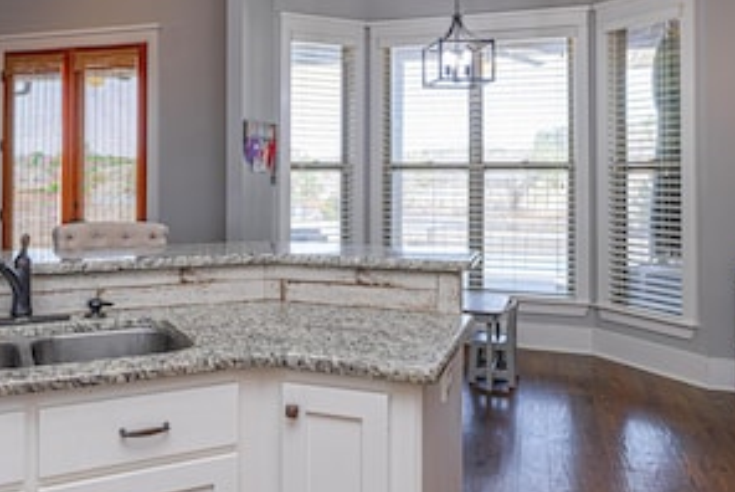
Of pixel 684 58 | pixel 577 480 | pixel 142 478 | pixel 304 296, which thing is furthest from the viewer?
pixel 684 58

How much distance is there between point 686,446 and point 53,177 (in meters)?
4.57

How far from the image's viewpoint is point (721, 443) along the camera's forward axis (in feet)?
12.4

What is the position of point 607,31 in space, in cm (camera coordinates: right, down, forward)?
(158, -146, 509)

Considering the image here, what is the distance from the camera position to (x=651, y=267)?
4.97 metres

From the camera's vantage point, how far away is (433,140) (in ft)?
18.3

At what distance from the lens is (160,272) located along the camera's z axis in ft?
7.04

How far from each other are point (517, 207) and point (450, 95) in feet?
3.16

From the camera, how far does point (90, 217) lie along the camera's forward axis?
5.47 m

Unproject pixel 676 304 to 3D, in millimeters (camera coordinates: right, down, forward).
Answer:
(1878, 346, 4810)

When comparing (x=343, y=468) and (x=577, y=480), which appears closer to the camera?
(x=343, y=468)

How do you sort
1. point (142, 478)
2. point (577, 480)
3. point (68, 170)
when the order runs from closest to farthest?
point (142, 478), point (577, 480), point (68, 170)

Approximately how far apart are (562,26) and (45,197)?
13.2 ft

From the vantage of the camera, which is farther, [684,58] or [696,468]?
[684,58]

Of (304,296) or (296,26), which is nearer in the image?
(304,296)

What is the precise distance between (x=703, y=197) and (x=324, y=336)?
11.7ft

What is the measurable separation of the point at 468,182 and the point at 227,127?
6.07 feet

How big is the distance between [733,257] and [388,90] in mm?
2526

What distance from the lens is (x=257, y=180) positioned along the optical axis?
4.86 meters

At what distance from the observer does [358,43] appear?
214 inches

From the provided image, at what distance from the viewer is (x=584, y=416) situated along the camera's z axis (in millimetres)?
4080

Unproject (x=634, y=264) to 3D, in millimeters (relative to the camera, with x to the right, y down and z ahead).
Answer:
(1729, 108, 5092)

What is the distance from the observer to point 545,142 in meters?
5.40
